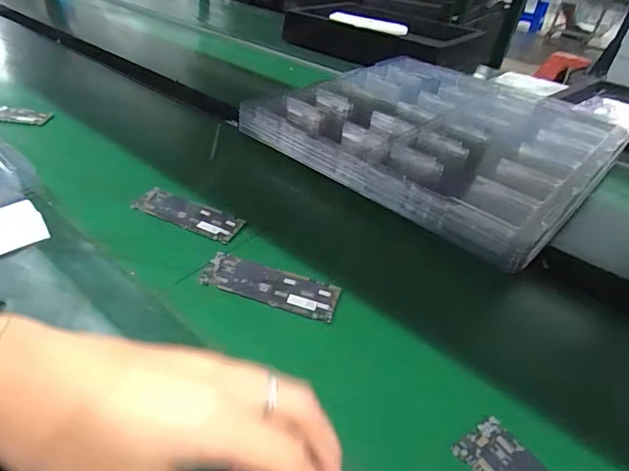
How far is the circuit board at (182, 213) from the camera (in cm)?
48.2
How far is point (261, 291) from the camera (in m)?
0.396
